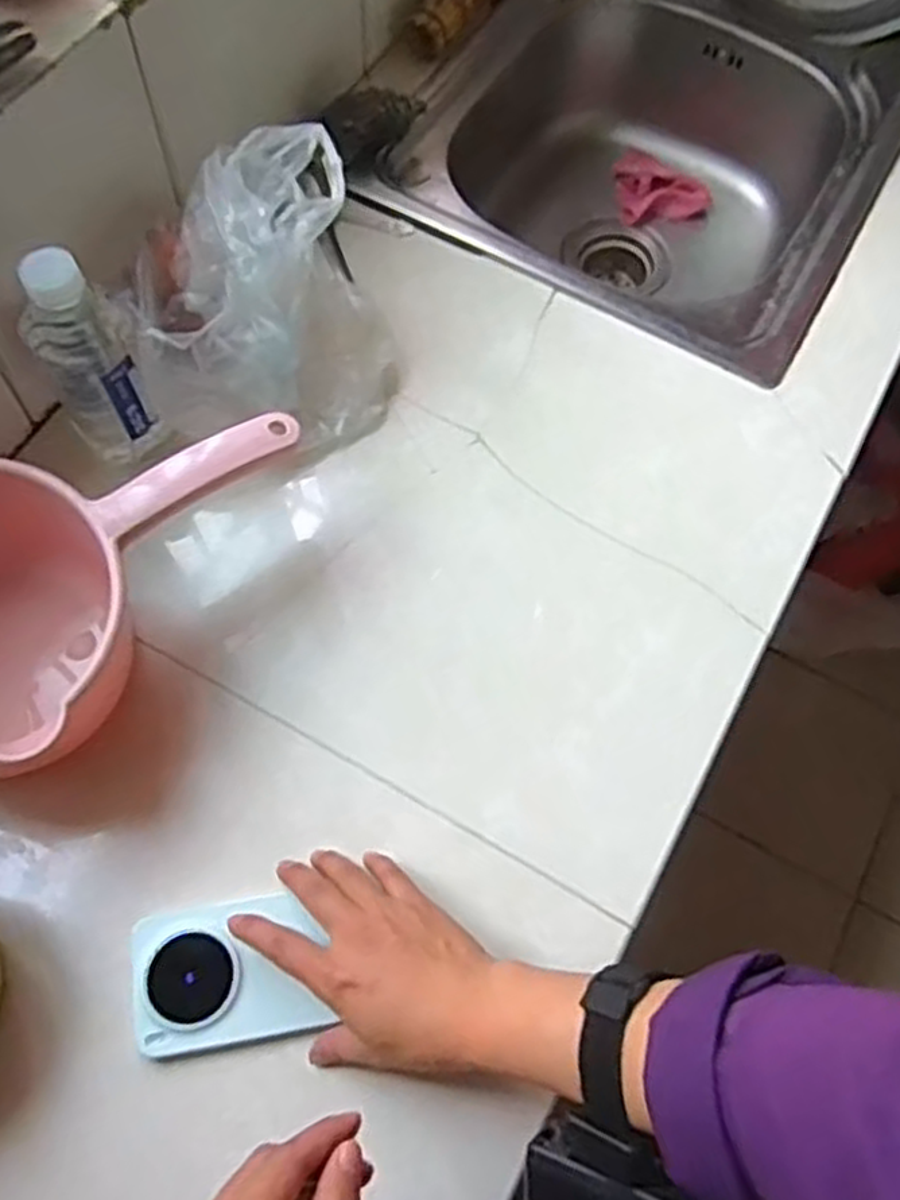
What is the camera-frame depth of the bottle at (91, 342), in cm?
55.5
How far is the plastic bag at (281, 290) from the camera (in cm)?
59.6
